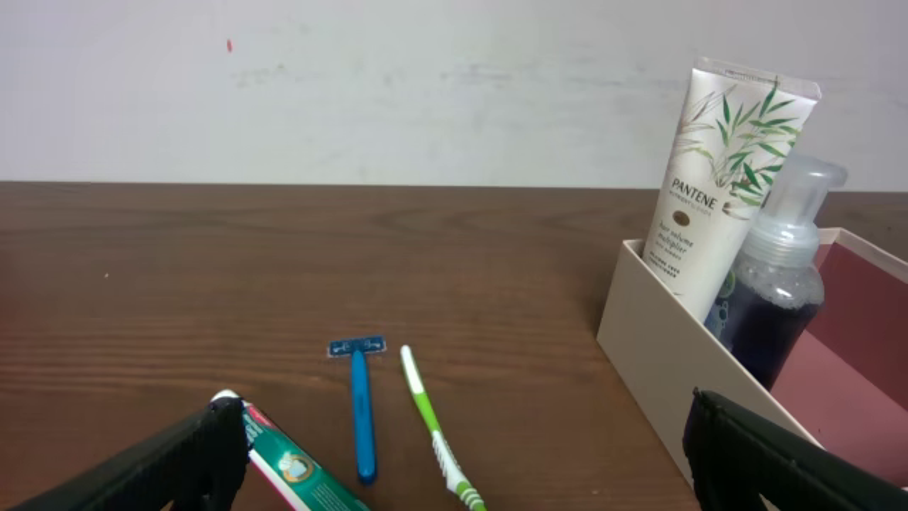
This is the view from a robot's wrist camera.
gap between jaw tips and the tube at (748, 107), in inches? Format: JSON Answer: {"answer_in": 9.1}
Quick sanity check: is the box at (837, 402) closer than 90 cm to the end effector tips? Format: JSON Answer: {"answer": true}
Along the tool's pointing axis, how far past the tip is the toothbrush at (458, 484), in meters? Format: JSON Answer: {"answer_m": 0.097}
